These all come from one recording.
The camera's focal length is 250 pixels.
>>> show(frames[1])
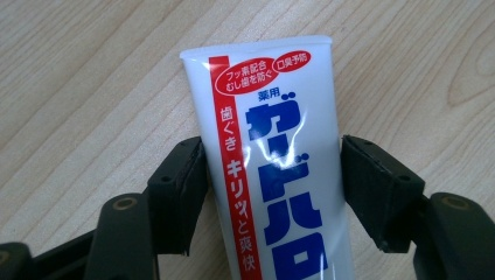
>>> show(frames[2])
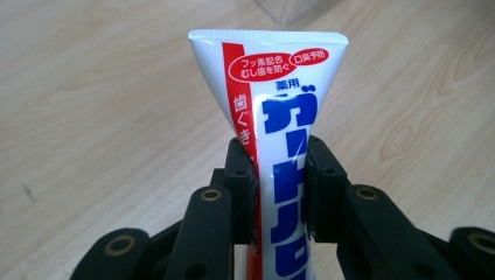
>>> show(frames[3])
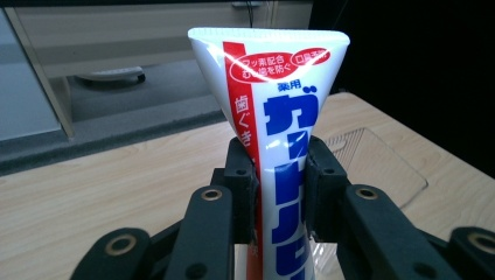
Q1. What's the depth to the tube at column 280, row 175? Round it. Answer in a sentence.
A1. The picture puts the tube at column 280, row 175 at a depth of 0.09m.

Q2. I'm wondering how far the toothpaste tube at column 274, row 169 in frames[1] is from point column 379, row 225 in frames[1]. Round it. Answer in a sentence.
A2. distance from point column 379, row 225 in frames[1] to the toothpaste tube at column 274, row 169 in frames[1] is roughly 0.04m

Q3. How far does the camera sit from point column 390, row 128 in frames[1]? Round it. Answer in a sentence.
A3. Seen from the camera, point column 390, row 128 in frames[1] lies at a depth of 0.11m.

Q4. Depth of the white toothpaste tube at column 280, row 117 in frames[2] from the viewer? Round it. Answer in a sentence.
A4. The white toothpaste tube at column 280, row 117 in frames[2] sits 0.09m from the camera.

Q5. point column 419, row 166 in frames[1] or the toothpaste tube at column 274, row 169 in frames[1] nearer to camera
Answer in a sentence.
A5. In the comparison between point column 419, row 166 in frames[1] and the toothpaste tube at column 274, row 169 in frames[1], the closer to the camera is the toothpaste tube at column 274, row 169 in frames[1].

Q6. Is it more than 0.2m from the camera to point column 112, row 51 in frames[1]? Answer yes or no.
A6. no

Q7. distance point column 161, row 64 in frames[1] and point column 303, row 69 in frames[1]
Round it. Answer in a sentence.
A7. The real-world distance between point column 161, row 64 in frames[1] and point column 303, row 69 in frames[1] is approximately 0.06m.

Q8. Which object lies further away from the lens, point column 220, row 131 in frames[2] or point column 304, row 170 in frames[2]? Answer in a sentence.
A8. Given point column 220, row 131 in frames[2] and point column 304, row 170 in frames[2], the farther one from the lens is point column 220, row 131 in frames[2].

